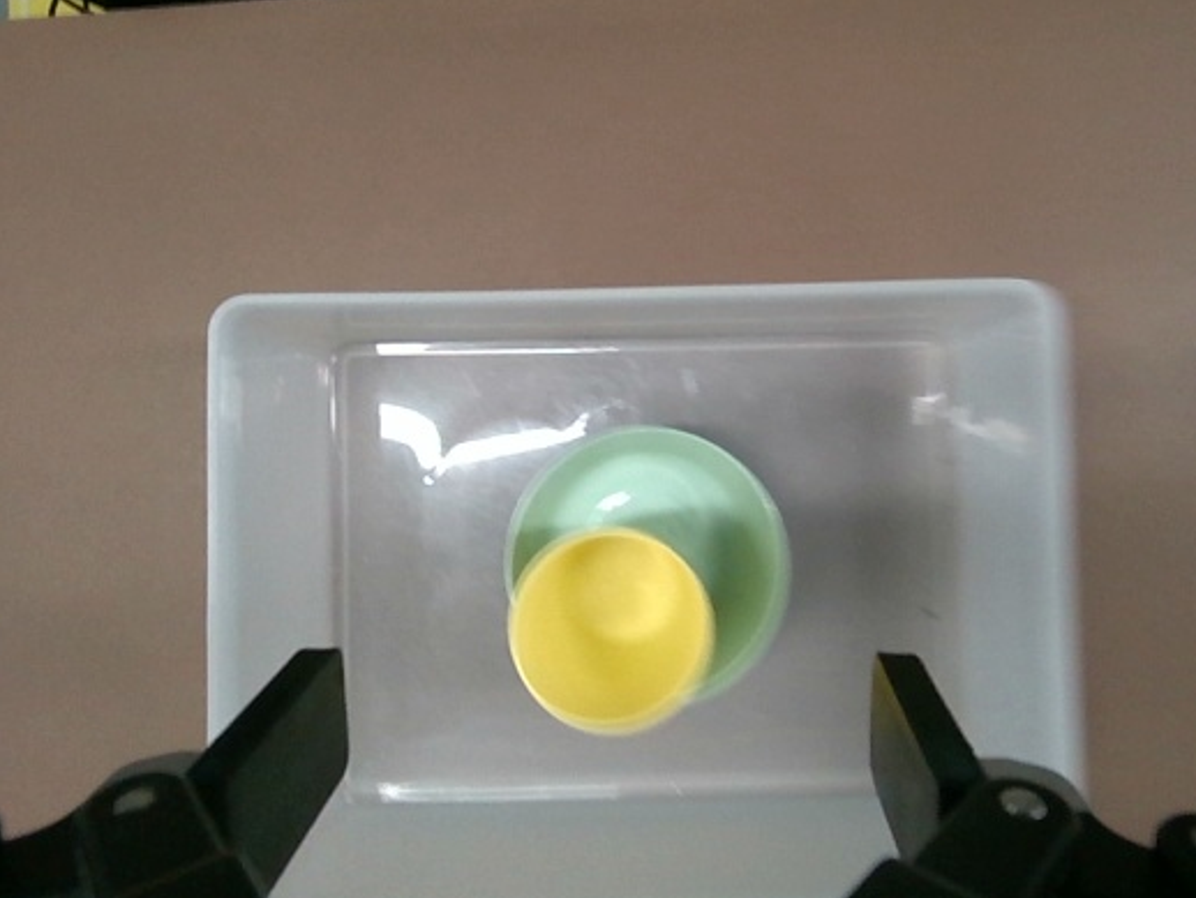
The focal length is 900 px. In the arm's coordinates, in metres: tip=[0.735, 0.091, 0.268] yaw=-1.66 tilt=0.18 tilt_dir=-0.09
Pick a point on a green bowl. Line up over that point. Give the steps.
Green bowl: pixel (661, 481)
Going straight down, the gripper lands at: (641, 572)
Offset right in the image ≈ 0.008 m
Offset up in the image ≈ 0.033 m
Image right, in the arm's axes = (cos(yaw), sin(yaw)) = (cos(-1.66), sin(-1.66)) = (-0.089, -0.996)
Image up, in the arm's axes = (-sin(yaw), cos(yaw)) = (0.996, -0.089)
Move = offset right × image right + offset up × image up = 0.008 × (-0.089, -0.996) + 0.033 × (0.996, -0.089) = (0.032, -0.011) m
Target = tip + move = (0.735, 0.091) + (0.032, -0.011) = (0.767, 0.080) m
Length of the move = √(0.032² + (-0.011)²) = 0.034 m
Lined up to begin with (within 0.02 m)? 0.034 ≥ 0.02, so no
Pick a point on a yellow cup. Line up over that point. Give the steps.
Yellow cup: pixel (608, 615)
Going straight down, the gripper lands at: (641, 572)
Offset right in the image ≈ -0.014 m
Offset up in the image ≈ -0.017 m
Image right, in the arm's axes = (cos(yaw), sin(yaw)) = (cos(-1.66), sin(-1.66)) = (-0.089, -0.996)
Image up, in the arm's axes = (-sin(yaw), cos(yaw)) = (0.996, -0.089)
Move = offset right × image right + offset up × image up = -0.014 × (-0.089, -0.996) + (-0.017) × (0.996, -0.089) = (-0.016, 0.015) m
Target = tip + move = (0.735, 0.091) + (-0.016, 0.015) = (0.719, 0.106) m
Length of the move = √((-0.016)² + 0.015²) = 0.022 m
Lined up to begin with (within 0.02 m)? 0.022 ≥ 0.02, so no
